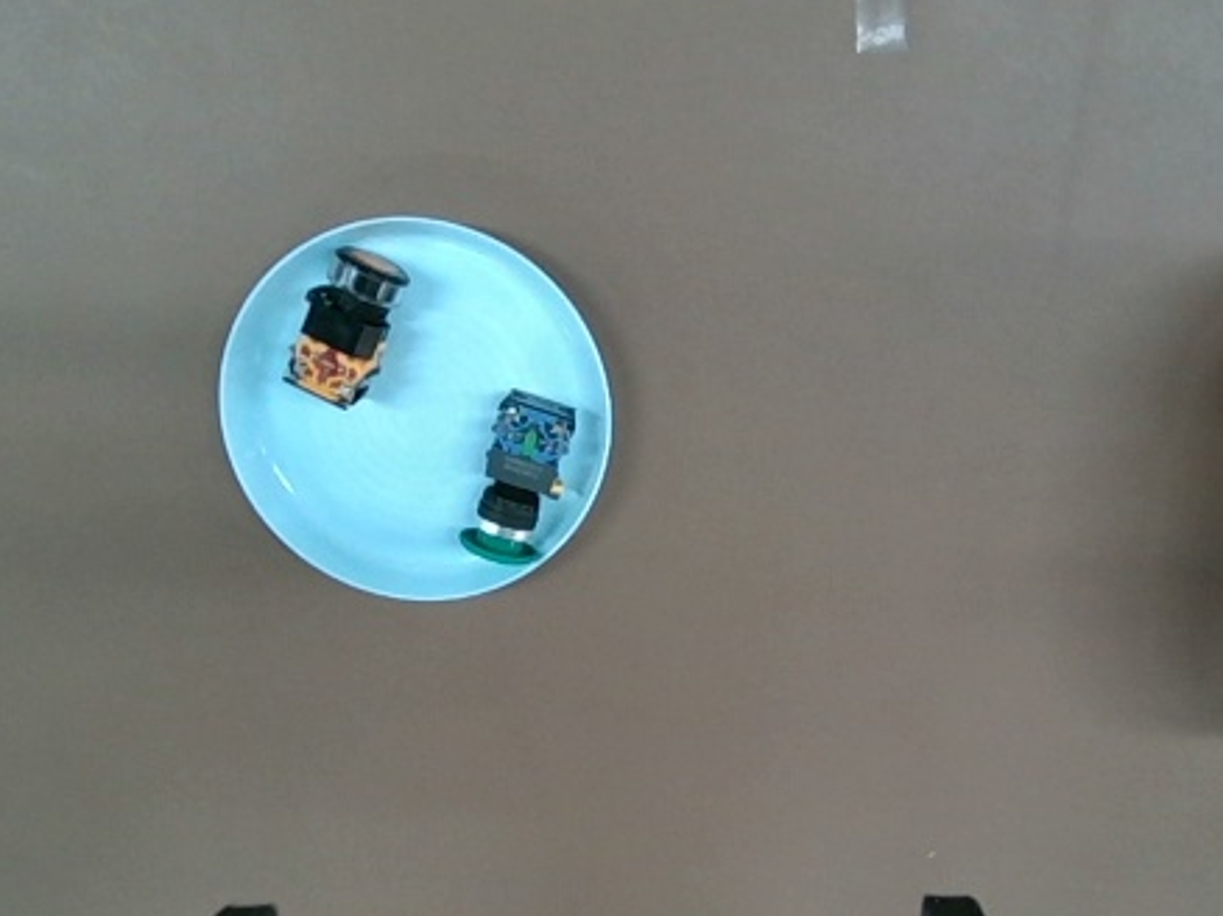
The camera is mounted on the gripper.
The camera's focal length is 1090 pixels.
Query: What does the light blue plate measure across? Tell me briefly.
Result: Something like 0.185 metres.
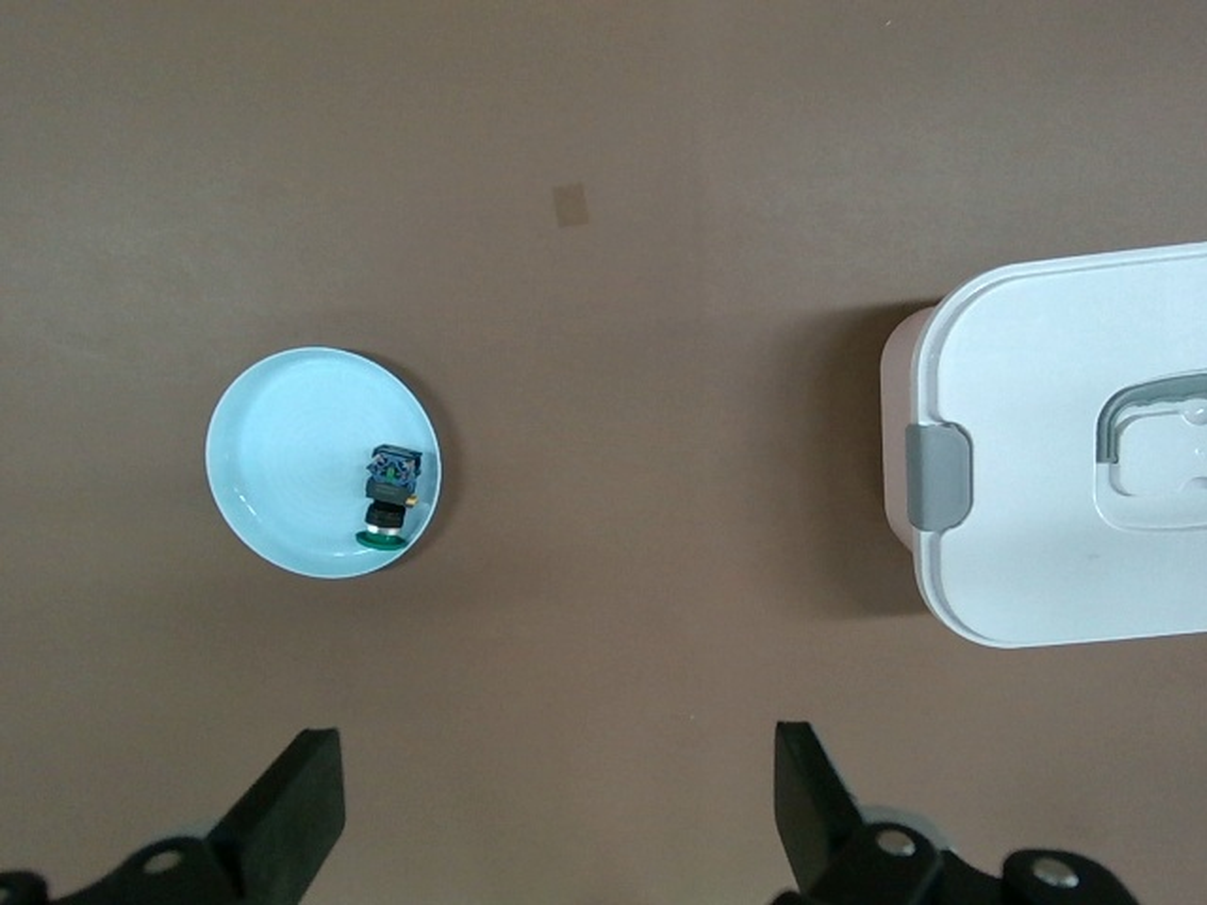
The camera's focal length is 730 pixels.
Query: What does the blue plate measure across? Tell me briefly.
Result: Something like 0.182 metres.
